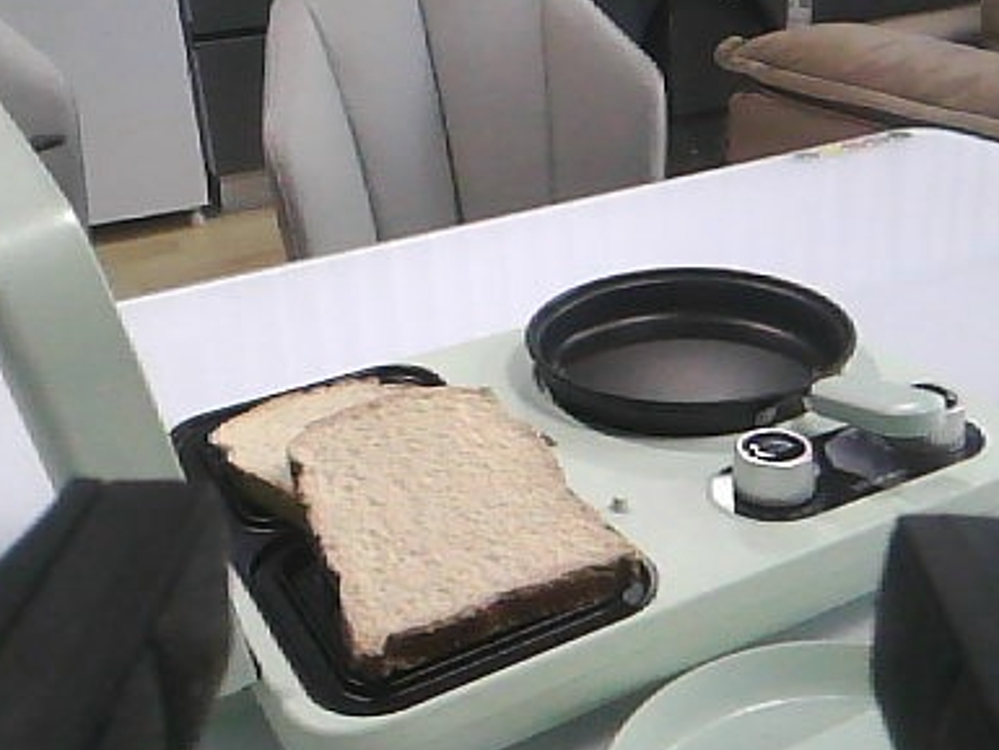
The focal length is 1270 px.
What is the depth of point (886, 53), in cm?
187.1
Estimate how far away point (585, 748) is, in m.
0.48
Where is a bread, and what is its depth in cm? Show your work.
Position in the image: (457, 538)
Edges: (319, 556), (564, 480)
Span in the image = sqrt((564 - 319)**2 + (556 - 480)**2) = 257 px
Physical span ~ 9.9 cm
Depth = focal length * physical span / span in the image = 1270 * 9.9 / 257 = 48.9 cm
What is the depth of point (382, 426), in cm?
53.3
